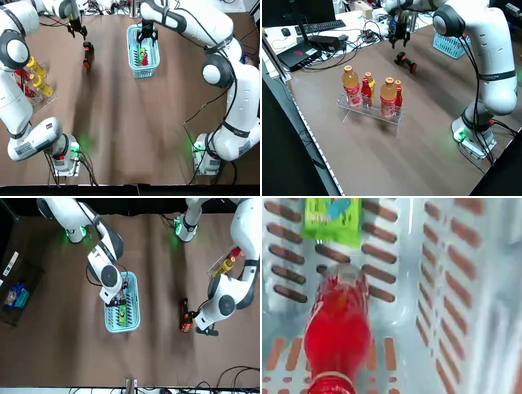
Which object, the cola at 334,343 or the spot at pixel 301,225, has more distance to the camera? spot at pixel 301,225
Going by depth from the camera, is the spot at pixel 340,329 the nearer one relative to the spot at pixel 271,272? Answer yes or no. yes
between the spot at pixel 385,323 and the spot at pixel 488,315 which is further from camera spot at pixel 385,323
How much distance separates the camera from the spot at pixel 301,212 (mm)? 323
